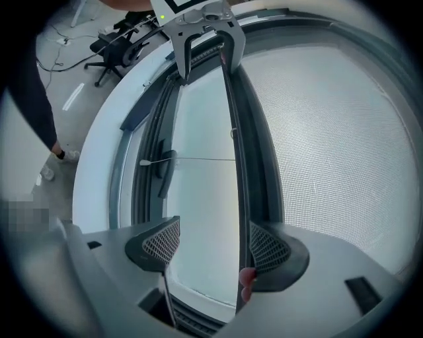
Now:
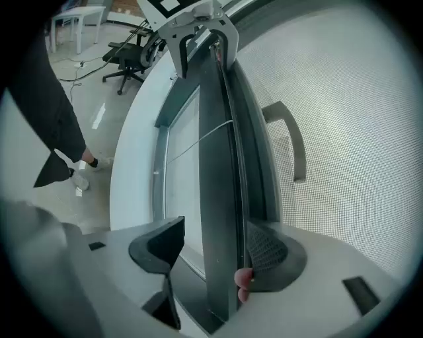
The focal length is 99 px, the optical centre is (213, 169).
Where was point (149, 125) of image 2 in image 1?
[116, 126]
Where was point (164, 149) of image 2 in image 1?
[125, 151]
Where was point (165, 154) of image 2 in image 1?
[125, 156]
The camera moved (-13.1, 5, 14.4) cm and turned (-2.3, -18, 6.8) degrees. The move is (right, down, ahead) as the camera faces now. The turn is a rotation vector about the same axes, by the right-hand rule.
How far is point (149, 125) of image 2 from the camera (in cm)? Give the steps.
Same point in image 1: (116, 126)
Lens distortion: too large to triangulate
Estimated depth ≈ 68.6 cm
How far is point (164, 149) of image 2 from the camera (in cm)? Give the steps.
Same point in image 1: (125, 151)
Lens distortion: too large to triangulate
Estimated depth ≈ 72.1 cm
